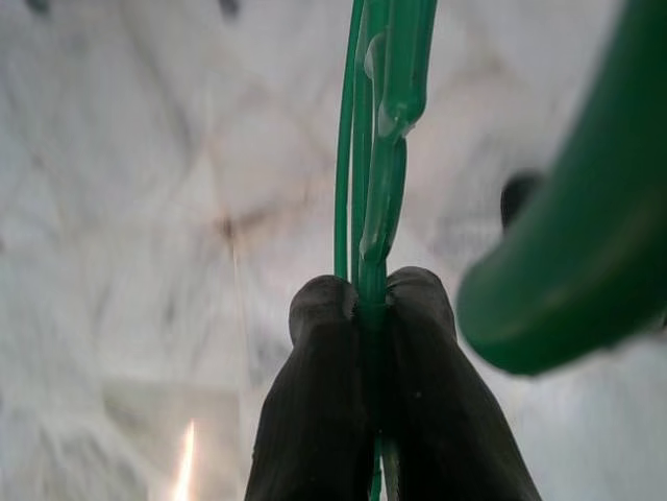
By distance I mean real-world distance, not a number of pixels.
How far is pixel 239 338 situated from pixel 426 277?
0.697 m

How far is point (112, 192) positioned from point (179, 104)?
0.739 feet

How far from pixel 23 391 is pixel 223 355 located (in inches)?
21.20

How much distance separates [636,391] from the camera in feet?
1.790

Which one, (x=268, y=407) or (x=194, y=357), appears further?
(x=194, y=357)

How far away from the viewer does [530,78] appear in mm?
526

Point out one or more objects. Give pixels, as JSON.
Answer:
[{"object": "green hanger", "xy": [377, 135]}]

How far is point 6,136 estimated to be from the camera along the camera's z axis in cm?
84.9

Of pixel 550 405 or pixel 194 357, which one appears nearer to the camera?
pixel 550 405

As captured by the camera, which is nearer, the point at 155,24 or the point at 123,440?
the point at 155,24

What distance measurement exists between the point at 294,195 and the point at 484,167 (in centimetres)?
28.1

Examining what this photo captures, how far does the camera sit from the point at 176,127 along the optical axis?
0.732 metres

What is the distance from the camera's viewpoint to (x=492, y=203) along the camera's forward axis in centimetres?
57.1

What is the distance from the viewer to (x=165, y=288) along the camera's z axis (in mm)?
780

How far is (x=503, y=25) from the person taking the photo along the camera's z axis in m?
0.523

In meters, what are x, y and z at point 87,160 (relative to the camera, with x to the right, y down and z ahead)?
(-0.487, -0.184, 0.808)

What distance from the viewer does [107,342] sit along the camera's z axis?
0.849m

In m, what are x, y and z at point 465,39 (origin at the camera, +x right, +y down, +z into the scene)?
(0.171, -0.280, 0.538)
